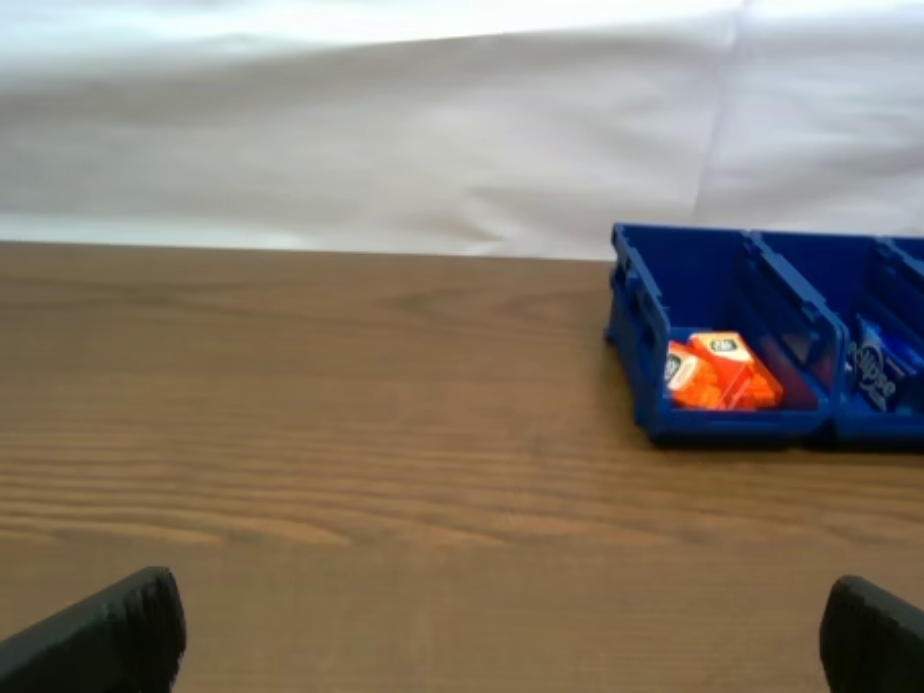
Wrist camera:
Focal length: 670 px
<question>Is the blue packet beyond where the jaws end up after a 7 in advance along their pointing direction?
A. Yes
B. No</question>
<answer>A. Yes</answer>
<question>How far in the gripper's pointing direction does the orange box at (722, 348) lie beyond the fingertips?
A. 11.9 in
B. 3.1 in
C. 6.1 in</question>
<answer>A. 11.9 in</answer>
<question>For the next grasp on the orange box at (722, 348), shift left or shift right?
A. right
B. left</question>
<answer>A. right</answer>
